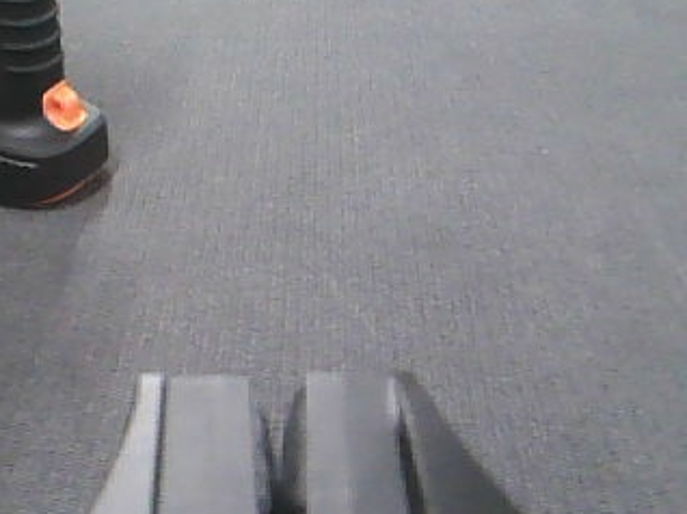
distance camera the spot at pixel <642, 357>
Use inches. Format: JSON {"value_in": 12.6}
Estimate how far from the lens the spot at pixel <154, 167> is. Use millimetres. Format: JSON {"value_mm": 408}
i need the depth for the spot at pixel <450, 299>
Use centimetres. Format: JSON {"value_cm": 34.2}
